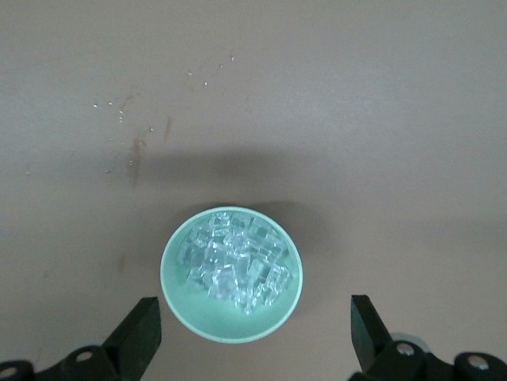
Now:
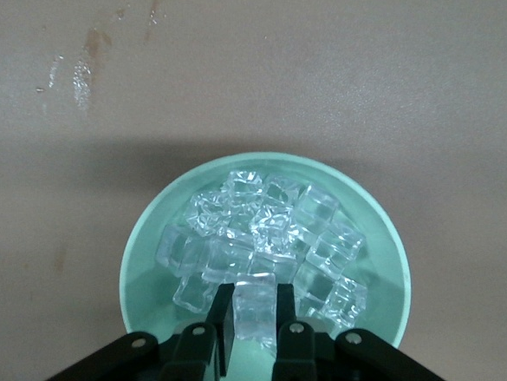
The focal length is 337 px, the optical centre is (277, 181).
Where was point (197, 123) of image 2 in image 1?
[194, 185]
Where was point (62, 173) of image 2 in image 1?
[121, 216]
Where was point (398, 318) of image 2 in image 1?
[298, 284]
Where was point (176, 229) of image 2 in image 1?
[186, 244]
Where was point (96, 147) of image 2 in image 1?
[139, 201]
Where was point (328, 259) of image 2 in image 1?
[266, 257]
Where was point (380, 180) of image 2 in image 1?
[297, 211]
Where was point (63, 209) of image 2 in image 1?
[122, 236]
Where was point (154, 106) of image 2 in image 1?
[171, 177]
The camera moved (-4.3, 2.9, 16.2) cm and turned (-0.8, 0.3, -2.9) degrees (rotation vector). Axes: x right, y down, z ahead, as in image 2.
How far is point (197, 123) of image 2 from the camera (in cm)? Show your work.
Match in image 1: (194, 185)
Lens distortion: small
Without the rotation = (194, 185) rotated by (0.8, -0.3, 2.9) degrees = (192, 176)
Parallax in y = 176 - 123 = 53 px
Pixels from centre = 176 - 181 = -5 px
Depth = (focal length * move down - pixels from centre * move ahead) / parallax = (337 * 2.9 - (-5) * 16.2) / 53 = (977.3 - (-81)) / 53 = 1058.3 / 53 = 20.0 cm
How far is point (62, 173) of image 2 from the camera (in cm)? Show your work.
Match in image 1: (121, 216)
Lens distortion: small
Without the rotation = (121, 216) rotated by (0.8, -0.3, 2.9) degrees = (118, 203)
Parallax in x = 118 - 62 = 56 px
Pixels from centre = 118 - 277 = -159 px
Depth = (focal length * move right - pixels from centre * move ahead) / parallax = (337 * (-4.3) - (-159) * 16.2) / 56 = (-1449.1 - (-2575.8)) / 56 = 1126.7 / 56 = 20.1 cm
